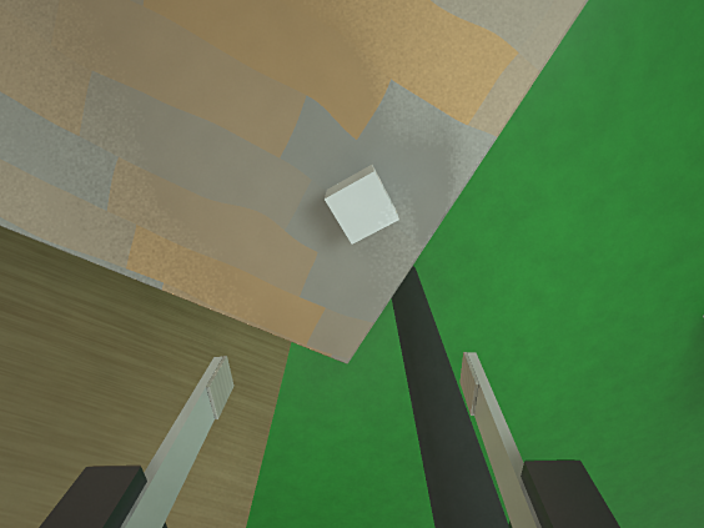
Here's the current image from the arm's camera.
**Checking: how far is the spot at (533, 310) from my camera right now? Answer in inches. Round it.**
44 in.

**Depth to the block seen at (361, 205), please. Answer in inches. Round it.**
Somewhere near 7 in.

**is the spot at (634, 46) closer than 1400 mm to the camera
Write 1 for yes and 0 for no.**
1

